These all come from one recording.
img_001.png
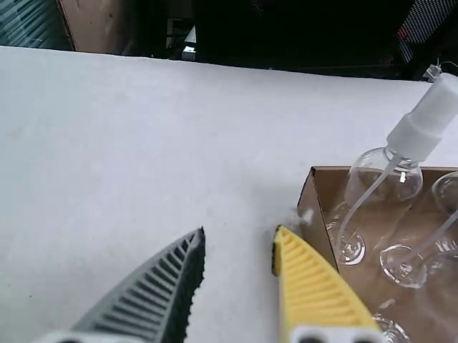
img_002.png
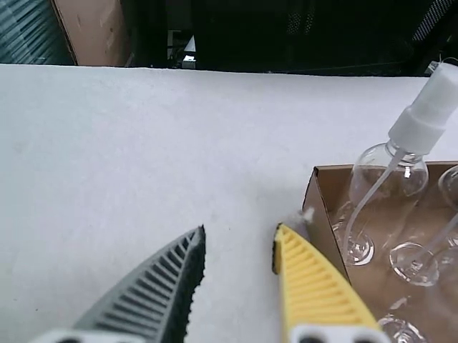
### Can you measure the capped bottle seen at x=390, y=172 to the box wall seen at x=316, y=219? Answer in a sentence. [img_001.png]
The distance is about 6.4 cm.

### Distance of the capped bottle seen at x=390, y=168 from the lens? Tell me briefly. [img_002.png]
Maybe 18.5 cm.

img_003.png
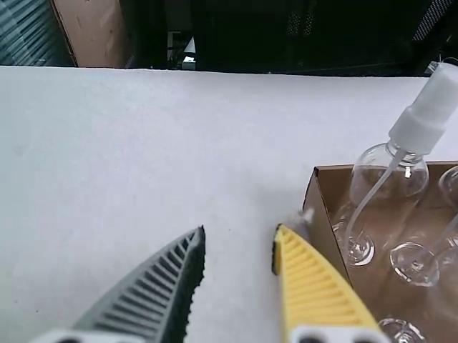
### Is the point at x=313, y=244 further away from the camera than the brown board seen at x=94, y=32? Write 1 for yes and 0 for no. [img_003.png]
0

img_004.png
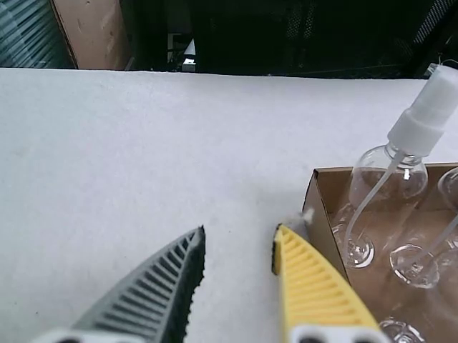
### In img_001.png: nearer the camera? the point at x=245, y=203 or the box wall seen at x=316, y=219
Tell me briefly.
Should be the box wall seen at x=316, y=219.

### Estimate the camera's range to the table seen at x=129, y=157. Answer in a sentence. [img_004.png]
Its depth is about 32.6 cm.

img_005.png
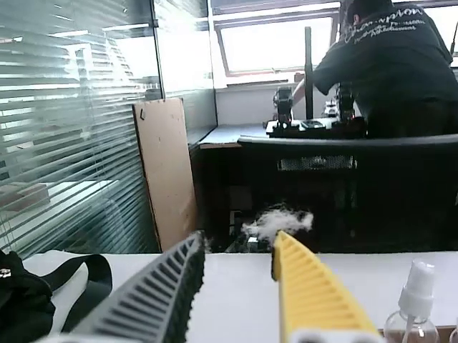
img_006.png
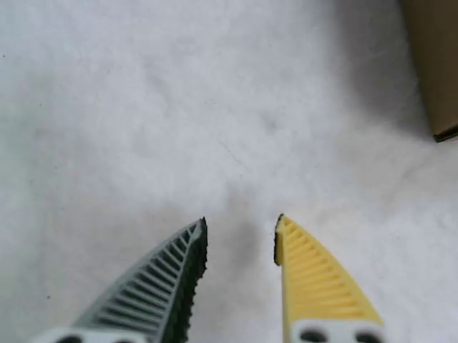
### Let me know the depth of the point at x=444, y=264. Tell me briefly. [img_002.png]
24.6 cm.

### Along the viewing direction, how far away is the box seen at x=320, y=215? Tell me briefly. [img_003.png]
About 23.0 cm from the camera.

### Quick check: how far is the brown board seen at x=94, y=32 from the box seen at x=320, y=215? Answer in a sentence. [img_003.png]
I'd say 112.9 cm.

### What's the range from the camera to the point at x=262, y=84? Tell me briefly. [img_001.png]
Maybe 40.4 cm.

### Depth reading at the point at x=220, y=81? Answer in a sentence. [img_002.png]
It's about 42.2 cm away.

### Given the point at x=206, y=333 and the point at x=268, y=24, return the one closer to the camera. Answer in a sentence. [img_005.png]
The point at x=206, y=333 is nearer.

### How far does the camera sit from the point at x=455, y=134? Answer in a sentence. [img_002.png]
I'd estimate 34.2 cm.

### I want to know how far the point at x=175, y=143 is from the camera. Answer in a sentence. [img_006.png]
The point at x=175, y=143 sits about 19.0 cm away.

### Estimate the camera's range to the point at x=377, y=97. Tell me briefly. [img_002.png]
Depth: 38.8 cm.

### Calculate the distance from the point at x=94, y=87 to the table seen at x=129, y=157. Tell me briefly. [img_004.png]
Looks like 14.9 cm.

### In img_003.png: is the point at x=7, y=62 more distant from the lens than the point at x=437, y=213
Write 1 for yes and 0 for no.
1

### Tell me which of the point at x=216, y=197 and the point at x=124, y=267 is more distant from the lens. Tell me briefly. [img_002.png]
the point at x=216, y=197

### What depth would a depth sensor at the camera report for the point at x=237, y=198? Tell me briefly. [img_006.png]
Approximately 18.3 cm.

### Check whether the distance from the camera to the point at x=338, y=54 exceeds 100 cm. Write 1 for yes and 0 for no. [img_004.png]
0

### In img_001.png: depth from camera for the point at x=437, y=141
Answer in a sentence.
It's roughly 16.6 cm from the lens.

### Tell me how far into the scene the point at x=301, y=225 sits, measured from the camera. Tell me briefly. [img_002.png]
Depth: 26.9 cm.

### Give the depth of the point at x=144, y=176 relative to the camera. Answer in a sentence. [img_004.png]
It's roughly 30.7 cm from the lens.

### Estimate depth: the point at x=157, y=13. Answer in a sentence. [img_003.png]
It's roughly 132.6 cm from the lens.

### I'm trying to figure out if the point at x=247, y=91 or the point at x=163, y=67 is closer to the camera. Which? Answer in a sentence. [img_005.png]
The nearer one is the point at x=163, y=67.

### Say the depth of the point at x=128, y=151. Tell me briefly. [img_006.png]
19.2 cm or so.

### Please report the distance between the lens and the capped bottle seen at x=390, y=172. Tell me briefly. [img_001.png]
About 18.7 cm from the camera.

